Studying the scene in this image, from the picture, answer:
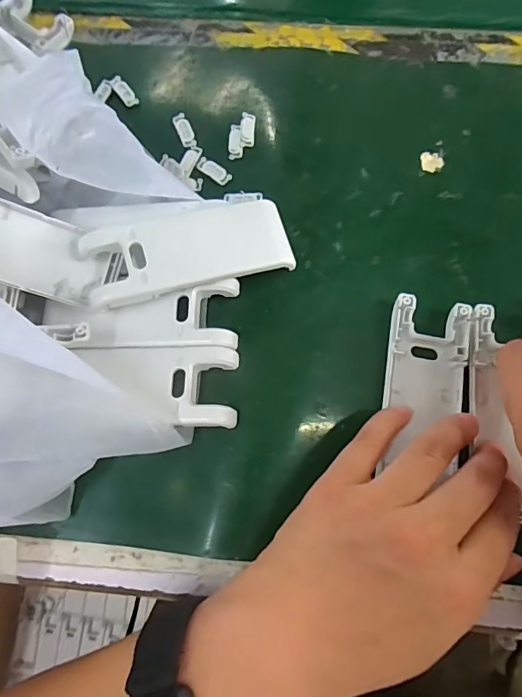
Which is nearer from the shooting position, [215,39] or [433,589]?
[433,589]

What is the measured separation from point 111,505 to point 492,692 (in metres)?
0.254

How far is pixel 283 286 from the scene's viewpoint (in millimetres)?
242

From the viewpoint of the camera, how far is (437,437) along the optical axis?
195mm

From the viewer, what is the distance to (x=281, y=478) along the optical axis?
0.229 m

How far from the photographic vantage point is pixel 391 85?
286 millimetres

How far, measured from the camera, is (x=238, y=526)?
0.231 m

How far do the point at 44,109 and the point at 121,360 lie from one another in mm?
115

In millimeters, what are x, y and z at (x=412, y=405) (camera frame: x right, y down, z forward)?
(77, 29, 233)

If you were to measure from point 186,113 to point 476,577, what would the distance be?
282 millimetres

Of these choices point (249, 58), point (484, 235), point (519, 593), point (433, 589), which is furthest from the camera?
point (249, 58)

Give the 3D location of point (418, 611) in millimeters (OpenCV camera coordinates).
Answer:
(57, 95, 166)

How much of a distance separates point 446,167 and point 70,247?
8.54 inches

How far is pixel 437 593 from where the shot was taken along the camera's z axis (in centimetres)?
16.5

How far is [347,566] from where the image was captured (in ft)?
0.572

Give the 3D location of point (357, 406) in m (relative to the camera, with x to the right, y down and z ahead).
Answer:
(0.048, 0.029, 0.230)

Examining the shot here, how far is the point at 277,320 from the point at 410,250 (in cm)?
8.7

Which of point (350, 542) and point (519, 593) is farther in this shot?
point (519, 593)

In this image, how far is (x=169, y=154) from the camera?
0.891 feet

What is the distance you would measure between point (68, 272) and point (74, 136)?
64 millimetres

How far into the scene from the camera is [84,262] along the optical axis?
23.5cm

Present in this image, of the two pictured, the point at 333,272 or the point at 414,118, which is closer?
the point at 333,272

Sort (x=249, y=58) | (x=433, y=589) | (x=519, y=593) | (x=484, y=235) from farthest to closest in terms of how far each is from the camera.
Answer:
(x=249, y=58) > (x=484, y=235) > (x=519, y=593) > (x=433, y=589)
